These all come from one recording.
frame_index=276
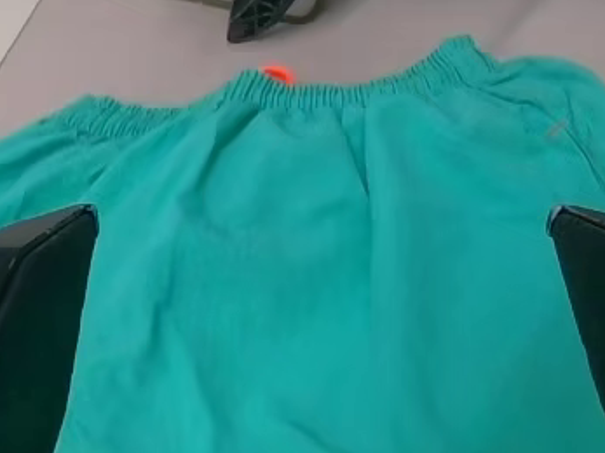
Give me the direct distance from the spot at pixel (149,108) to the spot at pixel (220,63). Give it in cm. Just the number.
4.6

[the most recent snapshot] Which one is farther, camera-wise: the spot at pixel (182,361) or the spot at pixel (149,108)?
spot at pixel (149,108)

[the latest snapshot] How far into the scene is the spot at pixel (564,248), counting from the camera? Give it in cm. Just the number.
10.6

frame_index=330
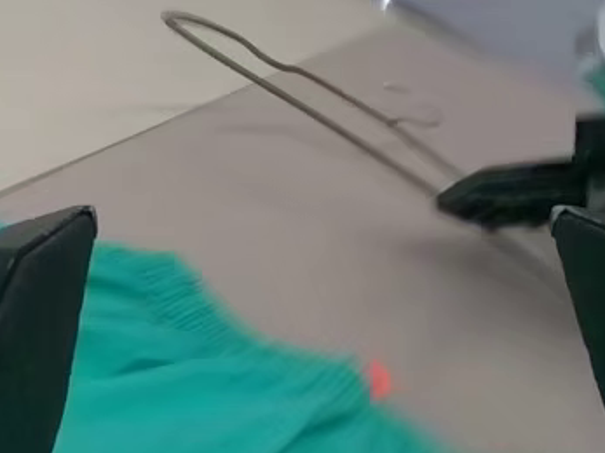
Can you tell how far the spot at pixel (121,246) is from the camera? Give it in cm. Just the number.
30.8

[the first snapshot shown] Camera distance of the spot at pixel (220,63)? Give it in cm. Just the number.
36.1

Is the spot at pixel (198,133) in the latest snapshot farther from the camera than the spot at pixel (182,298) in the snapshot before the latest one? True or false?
true

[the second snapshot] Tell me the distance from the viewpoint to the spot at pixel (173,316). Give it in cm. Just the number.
29.1

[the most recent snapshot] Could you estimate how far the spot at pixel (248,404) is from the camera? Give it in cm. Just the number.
25.9

